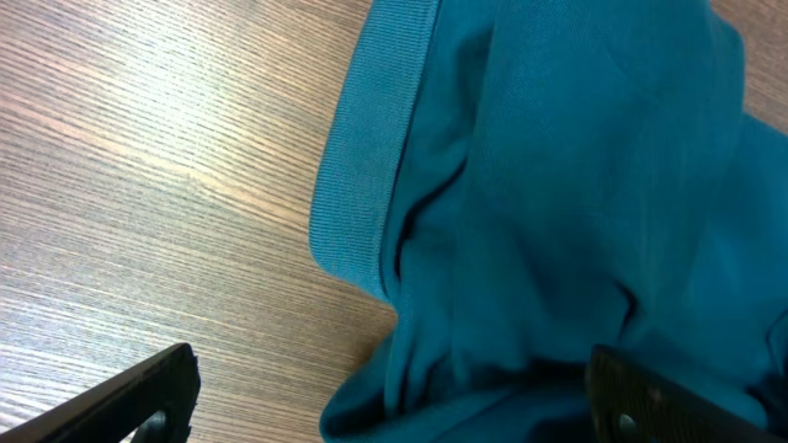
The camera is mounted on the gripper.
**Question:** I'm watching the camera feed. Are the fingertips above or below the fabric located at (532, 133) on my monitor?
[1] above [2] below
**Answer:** 2

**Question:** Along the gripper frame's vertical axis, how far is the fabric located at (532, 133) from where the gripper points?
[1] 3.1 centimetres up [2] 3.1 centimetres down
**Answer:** 1

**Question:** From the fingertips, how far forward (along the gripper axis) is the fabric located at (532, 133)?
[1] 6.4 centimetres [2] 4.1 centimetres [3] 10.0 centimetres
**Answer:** 3

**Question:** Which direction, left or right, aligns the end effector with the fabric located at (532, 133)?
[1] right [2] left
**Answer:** 1

